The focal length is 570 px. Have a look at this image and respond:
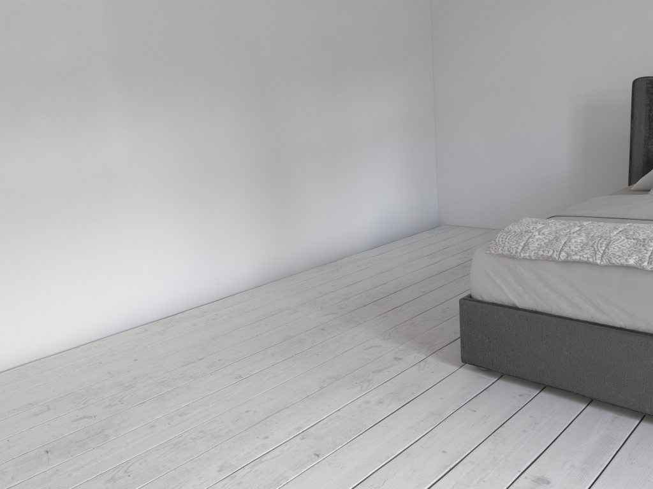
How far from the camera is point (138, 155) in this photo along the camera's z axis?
318 centimetres

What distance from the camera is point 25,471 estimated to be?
6.24 ft

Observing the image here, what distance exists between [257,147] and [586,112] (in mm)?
2470

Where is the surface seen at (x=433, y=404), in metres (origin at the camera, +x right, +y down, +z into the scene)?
(0.40, 0.61, 2.12)

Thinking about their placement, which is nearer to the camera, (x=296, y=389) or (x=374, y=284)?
(x=296, y=389)

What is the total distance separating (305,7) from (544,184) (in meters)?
2.32

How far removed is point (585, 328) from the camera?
1.96m

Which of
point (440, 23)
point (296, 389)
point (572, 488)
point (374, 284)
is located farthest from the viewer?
point (440, 23)

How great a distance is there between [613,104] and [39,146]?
3757 mm

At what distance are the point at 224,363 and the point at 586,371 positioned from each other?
1.53 meters

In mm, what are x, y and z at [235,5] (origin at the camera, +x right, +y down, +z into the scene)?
(-568, -1485, 3536)

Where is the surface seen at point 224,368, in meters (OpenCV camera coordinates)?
(-0.46, 0.57, 2.58)

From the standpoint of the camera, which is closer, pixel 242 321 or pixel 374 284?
pixel 242 321

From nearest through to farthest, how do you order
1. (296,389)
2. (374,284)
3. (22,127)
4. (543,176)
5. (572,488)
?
(572,488)
(296,389)
(22,127)
(374,284)
(543,176)

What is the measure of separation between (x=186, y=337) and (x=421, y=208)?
2801 millimetres

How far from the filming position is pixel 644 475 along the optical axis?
1634 mm

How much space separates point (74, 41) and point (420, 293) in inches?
91.9

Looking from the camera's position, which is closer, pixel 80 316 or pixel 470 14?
pixel 80 316

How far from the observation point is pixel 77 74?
114 inches

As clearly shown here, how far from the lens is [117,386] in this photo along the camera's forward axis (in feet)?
8.13

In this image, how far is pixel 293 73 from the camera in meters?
3.92

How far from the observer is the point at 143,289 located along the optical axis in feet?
10.8

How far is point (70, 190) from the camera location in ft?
9.64
